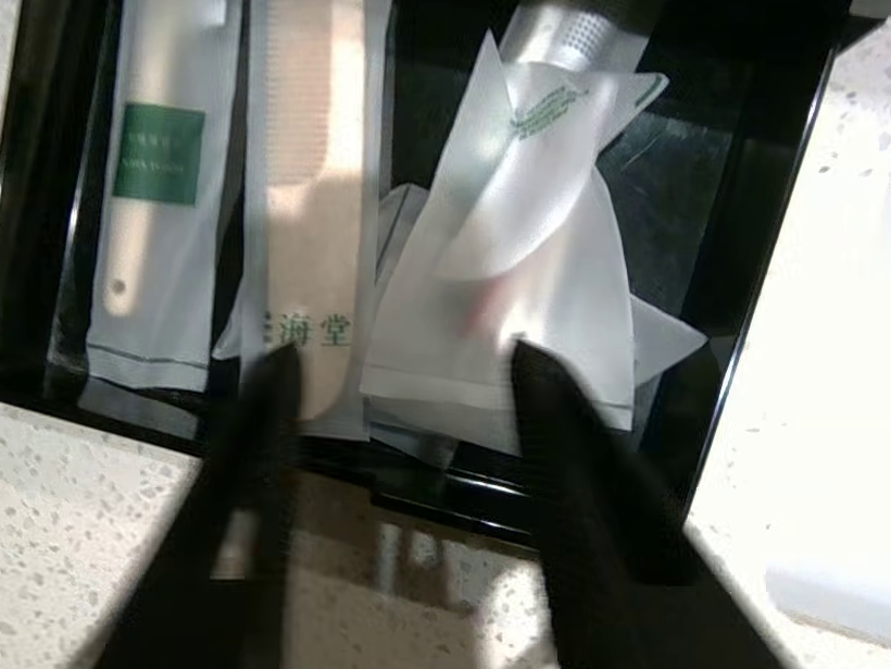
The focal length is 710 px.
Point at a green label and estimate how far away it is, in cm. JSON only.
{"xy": [158, 156], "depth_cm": 21.3}
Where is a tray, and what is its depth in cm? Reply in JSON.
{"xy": [24, 218], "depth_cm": 21.6}
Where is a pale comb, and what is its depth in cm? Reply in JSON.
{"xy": [310, 218], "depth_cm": 19.9}
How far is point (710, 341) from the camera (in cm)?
18.8
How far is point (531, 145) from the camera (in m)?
0.183
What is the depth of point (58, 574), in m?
0.252
